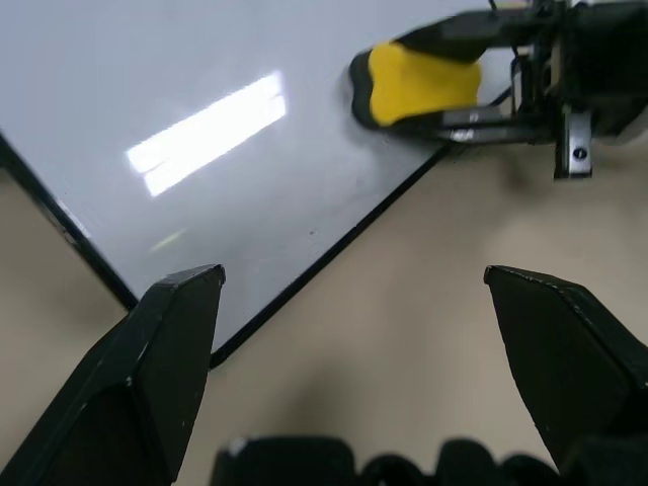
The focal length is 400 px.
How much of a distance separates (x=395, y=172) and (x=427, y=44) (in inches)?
2.44

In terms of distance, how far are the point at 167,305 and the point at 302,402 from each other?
100mm

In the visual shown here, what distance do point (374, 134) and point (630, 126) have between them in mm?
118

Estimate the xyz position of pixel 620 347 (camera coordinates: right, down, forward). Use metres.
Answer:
(0.048, 0.017, 0.064)

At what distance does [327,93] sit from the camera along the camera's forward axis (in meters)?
0.189

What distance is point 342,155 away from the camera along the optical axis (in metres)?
0.192

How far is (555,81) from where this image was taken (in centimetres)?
17.8

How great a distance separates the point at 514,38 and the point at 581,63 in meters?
0.036

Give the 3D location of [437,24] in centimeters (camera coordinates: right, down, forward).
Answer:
(4.9, -9.5, 17.1)

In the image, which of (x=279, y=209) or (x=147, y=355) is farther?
(x=279, y=209)

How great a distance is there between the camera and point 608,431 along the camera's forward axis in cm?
6.2

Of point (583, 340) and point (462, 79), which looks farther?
point (462, 79)

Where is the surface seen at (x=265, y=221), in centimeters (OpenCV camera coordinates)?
(-2.4, -1.0, 16.7)

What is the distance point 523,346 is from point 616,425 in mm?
26

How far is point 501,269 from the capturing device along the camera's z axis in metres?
0.100

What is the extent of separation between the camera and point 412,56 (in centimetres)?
18.4

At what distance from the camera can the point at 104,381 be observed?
5.8cm

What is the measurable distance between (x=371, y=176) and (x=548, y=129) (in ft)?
0.286

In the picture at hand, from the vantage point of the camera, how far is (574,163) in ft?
0.573

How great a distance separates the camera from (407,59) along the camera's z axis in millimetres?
184

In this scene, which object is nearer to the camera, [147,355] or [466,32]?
[147,355]
